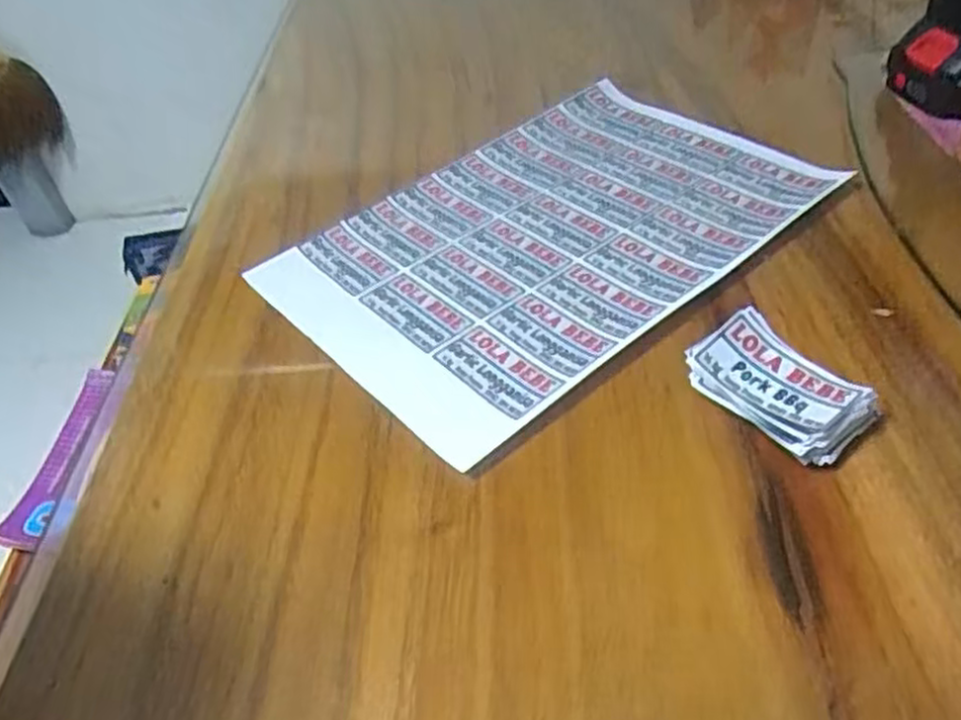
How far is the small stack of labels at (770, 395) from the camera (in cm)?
34.7
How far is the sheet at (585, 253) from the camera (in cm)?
47.1
